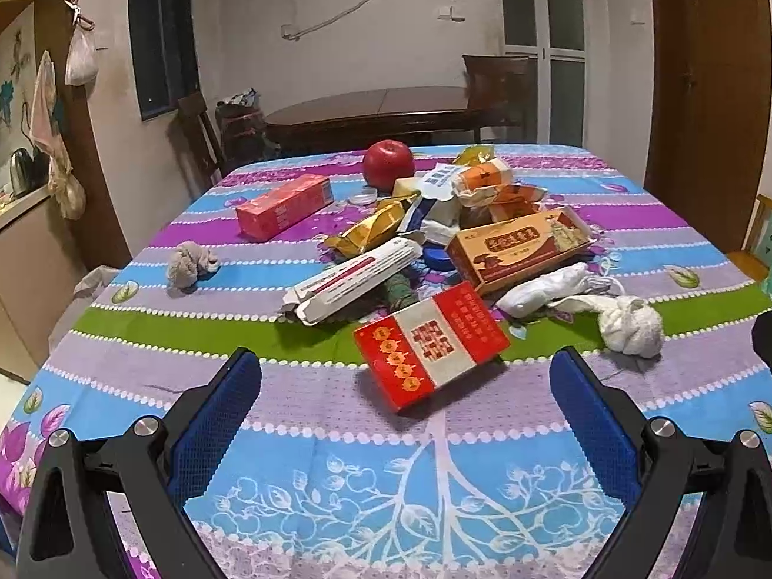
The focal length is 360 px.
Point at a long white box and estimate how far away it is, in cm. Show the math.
Position in the image: (356, 280)
Edge pixels: (293, 311), (421, 247)
Size in pixels = √((421 − 293)² + (311 − 247)²) = 143 px
Actual size ≈ 12.2 cm
Distance from the camera = focal length × actual size / size in pixels = 360 × 12.2 / 143 = 30.7 cm
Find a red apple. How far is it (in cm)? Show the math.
Position in the image: (388, 162)
Edge pixels: (367, 182), (408, 146)
Size in pixels = √((408 − 367)² + (182 − 146)²) = 55 px
Actual size ≈ 8.0 cm
Distance from the camera = focal length × actual size / size in pixels = 360 × 8.0 / 55 = 52.4 cm
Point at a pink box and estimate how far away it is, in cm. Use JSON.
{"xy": [283, 214], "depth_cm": 44.2}
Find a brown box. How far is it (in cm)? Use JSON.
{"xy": [518, 248], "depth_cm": 31.0}
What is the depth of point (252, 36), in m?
2.023
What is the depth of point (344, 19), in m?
1.998
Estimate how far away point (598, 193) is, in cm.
49.9
